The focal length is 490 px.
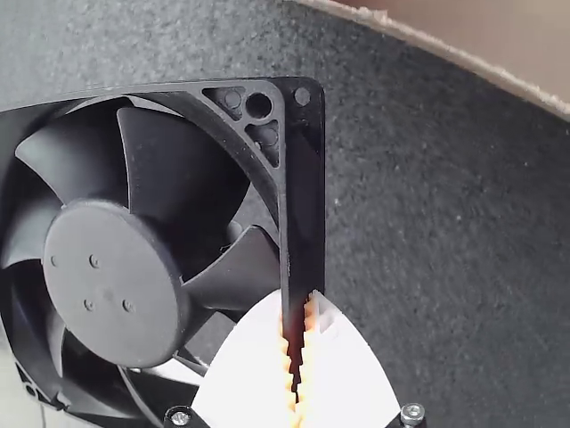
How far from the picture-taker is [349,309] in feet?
0.77

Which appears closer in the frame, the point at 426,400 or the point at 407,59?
the point at 407,59

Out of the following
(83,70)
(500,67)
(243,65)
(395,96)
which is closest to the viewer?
(500,67)

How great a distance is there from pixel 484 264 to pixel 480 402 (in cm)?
7.4

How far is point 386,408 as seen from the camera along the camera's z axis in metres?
0.10

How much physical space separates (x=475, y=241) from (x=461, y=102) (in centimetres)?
6.0

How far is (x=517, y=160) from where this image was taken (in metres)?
0.18

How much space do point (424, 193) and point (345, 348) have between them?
0.11 m

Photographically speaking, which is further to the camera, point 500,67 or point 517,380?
point 517,380

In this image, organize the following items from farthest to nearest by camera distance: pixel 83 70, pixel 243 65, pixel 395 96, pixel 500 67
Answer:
1. pixel 83 70
2. pixel 243 65
3. pixel 395 96
4. pixel 500 67

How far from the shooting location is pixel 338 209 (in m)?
0.22

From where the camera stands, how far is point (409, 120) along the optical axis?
7.89 inches

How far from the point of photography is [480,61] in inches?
7.03

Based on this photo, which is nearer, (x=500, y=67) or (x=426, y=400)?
(x=500, y=67)

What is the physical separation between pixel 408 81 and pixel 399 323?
111 mm

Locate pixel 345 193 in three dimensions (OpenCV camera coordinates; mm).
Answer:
(24, -14, 221)

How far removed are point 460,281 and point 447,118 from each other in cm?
7.2

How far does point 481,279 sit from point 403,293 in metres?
0.04

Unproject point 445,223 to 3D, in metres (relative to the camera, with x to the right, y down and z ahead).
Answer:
(0.067, -0.001, 0.204)

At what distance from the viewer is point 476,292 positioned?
20.5cm

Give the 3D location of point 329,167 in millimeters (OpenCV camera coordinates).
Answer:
(17, -26, 221)

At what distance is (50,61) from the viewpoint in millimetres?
288

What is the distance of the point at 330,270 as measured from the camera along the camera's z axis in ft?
0.77
